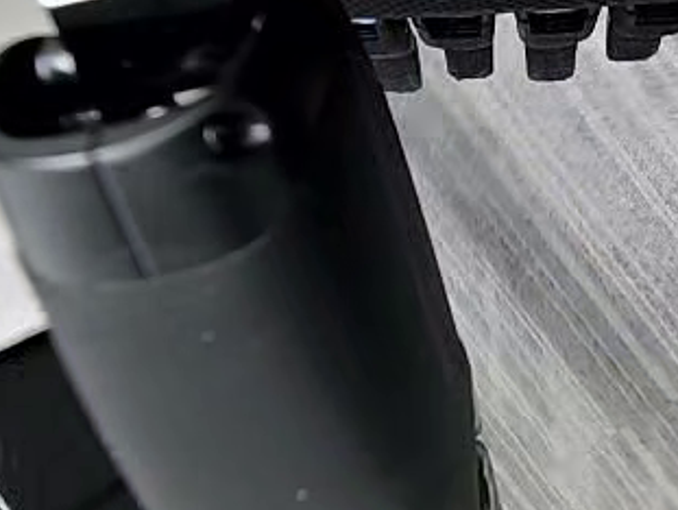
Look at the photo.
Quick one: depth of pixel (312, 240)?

About 58 millimetres

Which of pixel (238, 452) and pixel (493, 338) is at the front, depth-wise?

Pixel (238, 452)

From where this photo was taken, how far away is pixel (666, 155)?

About 626 millimetres

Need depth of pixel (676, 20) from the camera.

About 98 millimetres

